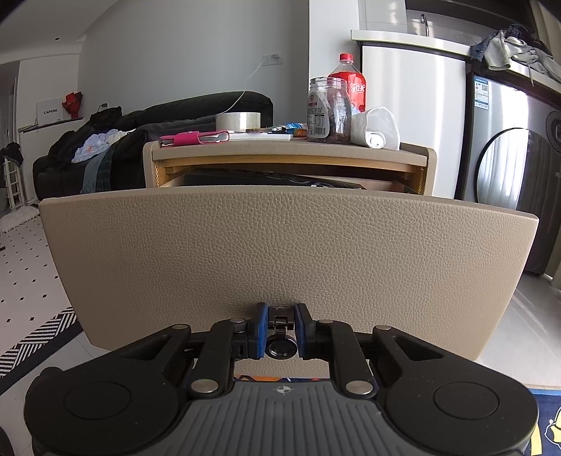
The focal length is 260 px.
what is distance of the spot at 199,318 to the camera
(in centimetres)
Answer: Looks like 15.7 cm.
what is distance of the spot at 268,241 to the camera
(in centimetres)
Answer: Looks like 13.2 cm.
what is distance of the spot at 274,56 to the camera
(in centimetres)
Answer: Looks like 150.5 cm.
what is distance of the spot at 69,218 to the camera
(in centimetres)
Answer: Looks like 13.1 cm.
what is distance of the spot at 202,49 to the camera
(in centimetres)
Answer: Looks like 167.3 cm.
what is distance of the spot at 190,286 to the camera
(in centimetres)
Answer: Looks like 14.7 cm.
